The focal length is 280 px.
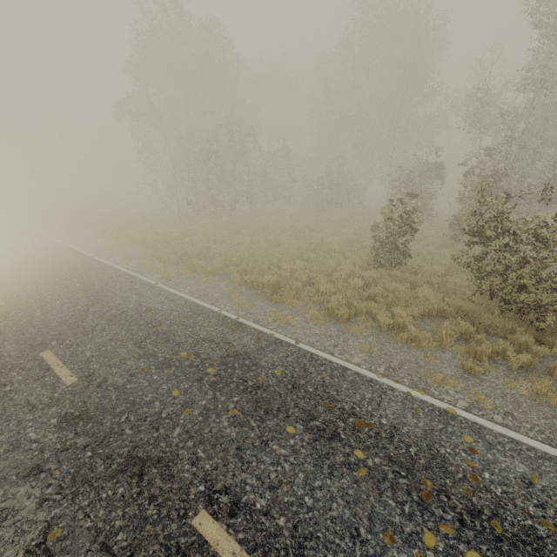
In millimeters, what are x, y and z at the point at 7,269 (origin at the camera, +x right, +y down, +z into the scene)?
(-10115, -341, 10391)

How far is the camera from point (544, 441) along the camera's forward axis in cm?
434

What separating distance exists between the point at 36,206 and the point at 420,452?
3027 centimetres

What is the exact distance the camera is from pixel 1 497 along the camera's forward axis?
334 centimetres

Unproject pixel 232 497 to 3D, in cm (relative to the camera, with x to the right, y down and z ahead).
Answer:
(-55, 263, 335)

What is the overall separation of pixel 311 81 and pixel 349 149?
59.4 feet

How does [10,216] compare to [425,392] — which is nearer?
[425,392]

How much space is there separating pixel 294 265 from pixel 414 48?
24231mm

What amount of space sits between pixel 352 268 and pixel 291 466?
7707 mm

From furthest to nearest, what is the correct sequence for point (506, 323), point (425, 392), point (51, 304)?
point (51, 304)
point (506, 323)
point (425, 392)

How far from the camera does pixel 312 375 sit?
5414 mm

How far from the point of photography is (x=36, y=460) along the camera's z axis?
3.74 metres

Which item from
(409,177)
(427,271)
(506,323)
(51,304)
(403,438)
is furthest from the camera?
(409,177)

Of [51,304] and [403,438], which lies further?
[51,304]

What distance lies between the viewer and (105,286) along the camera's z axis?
30.0ft

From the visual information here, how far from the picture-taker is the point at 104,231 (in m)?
16.4

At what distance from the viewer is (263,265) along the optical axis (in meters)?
11.5

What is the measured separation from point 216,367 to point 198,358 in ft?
1.68

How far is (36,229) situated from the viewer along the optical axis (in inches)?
696

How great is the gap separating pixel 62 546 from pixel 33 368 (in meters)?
3.68

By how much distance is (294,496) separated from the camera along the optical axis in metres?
3.37

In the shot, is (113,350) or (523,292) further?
(523,292)

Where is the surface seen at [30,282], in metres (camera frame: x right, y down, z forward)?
(-8.26, 0.13, 9.29)
